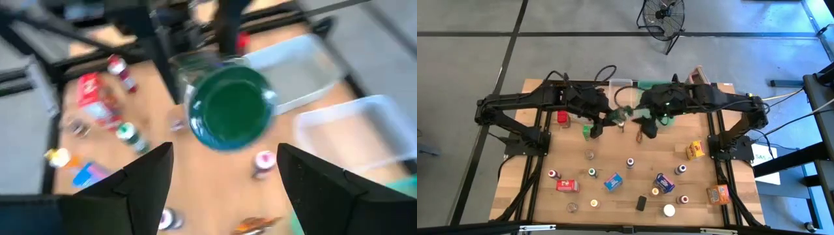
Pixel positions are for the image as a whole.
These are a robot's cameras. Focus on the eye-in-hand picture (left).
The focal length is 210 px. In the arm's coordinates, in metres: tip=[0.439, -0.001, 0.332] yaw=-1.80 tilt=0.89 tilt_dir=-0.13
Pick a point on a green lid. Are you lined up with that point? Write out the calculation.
Green lid: at (229, 114)
Going straight down, the gripper lands at: (228, 152)
Error right in the image ≈ 0.002 m
Error up in the image ≈ 0.015 m
Image right, in the arm's axes = (cos(yaw), sin(yaw)) = (cos(-1.80), sin(-1.80)) = (-0.227, -0.974)
Image up, in the arm's axes = (-sin(yaw), cos(yaw)) = (0.974, -0.227)
Move = error right × image right + error up × image up = 0.002 × (-0.227, -0.974) + 0.015 × (0.974, -0.227) = (0.014, -0.005) m
New position = tip + move = (0.439, -0.001) + (0.014, -0.005) = (0.453, -0.006) m
Length of the move = √(0.014² + (-0.005)²) = 0.015 m
Lined up (within 0.02 m)? 0.015 < 0.02, so yes
